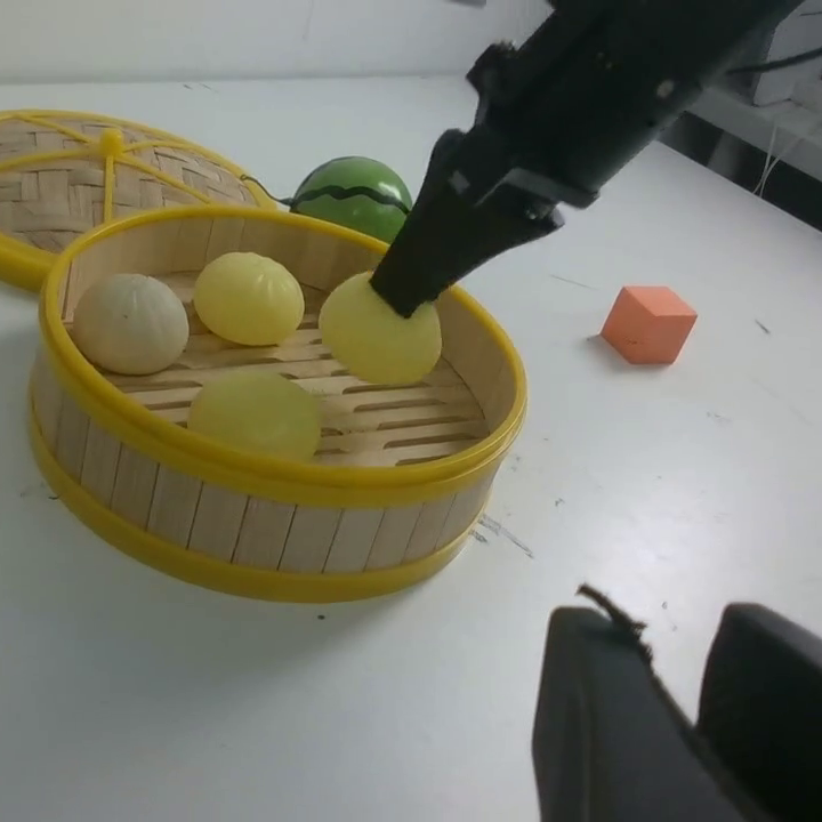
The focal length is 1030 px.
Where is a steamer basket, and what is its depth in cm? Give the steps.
Position in the image: (259, 537)
Opposite edges: (40, 343), (499, 468)
Span in pixels = sqrt((499 - 40)**2 + (468 - 343)**2) = 476 px
Physical span ~ 19.0 cm
Distance = focal length * physical span / span in pixels = 1030 * 19.0 / 476 = 41.1 cm
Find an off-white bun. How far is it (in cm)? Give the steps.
Position in the image: (128, 324)
Opposite edges: (129, 273), (129, 373)
Span in pixels = 373 - 273 = 100 px
Physical span ~ 4.5 cm
Distance = focal length * physical span / span in pixels = 1030 * 4.5 / 100 = 46.4 cm
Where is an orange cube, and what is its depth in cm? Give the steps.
Position in the image: (650, 324)
Opposite edges: (629, 363), (667, 287)
Span in pixels = sqrt((667 - 629)**2 + (363 - 287)**2) = 85 px
Physical span ~ 5.1 cm
Distance = focal length * physical span / span in pixels = 1030 * 5.1 / 85 = 61.8 cm
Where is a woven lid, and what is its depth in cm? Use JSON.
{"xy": [40, 183], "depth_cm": 57.8}
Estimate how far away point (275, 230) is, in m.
0.53
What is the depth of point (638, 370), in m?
0.62
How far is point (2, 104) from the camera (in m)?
0.74
